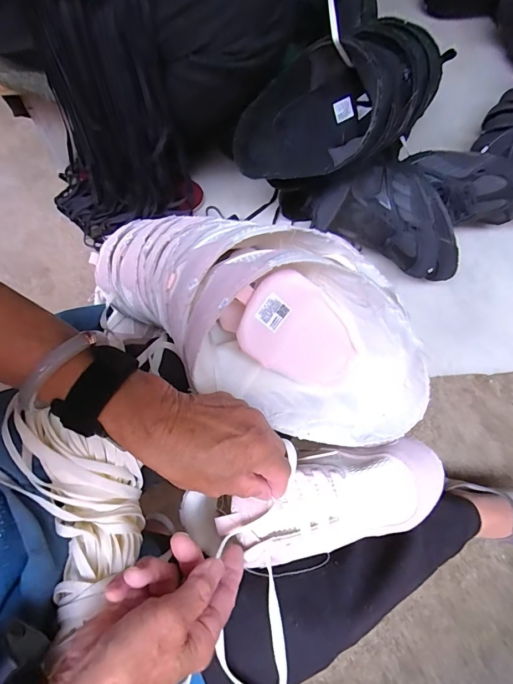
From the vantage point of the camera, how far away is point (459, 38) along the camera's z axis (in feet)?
3.05

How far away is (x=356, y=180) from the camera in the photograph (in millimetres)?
657

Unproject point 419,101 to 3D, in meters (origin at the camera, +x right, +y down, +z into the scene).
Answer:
(0.242, -0.354, 0.599)

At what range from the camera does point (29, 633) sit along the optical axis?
22.9 cm

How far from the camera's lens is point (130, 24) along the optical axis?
50.2 centimetres

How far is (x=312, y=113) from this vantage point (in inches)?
23.94

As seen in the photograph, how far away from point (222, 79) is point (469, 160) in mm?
437

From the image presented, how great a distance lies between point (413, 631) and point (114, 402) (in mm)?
682

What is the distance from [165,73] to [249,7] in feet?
0.43

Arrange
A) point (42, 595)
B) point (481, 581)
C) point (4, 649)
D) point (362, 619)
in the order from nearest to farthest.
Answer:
point (4, 649) < point (42, 595) < point (362, 619) < point (481, 581)

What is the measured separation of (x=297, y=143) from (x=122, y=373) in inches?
20.81

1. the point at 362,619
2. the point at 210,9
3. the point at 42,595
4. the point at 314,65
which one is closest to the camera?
the point at 42,595

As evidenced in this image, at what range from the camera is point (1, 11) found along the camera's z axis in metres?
0.50

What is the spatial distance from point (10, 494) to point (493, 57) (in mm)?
1267

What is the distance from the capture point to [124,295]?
0.45 meters

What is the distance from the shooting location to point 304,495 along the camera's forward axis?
1.022ft

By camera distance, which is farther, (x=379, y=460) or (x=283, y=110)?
(x=283, y=110)

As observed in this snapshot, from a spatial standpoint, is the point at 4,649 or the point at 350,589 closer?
the point at 4,649

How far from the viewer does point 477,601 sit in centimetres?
62.5

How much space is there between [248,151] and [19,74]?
1.175ft

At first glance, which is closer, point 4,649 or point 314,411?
point 4,649

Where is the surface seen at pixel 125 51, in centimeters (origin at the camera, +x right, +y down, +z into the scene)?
(-17.2, -37.7, 51.9)

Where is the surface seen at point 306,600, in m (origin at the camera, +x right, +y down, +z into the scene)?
(0.042, 0.221, 0.308)
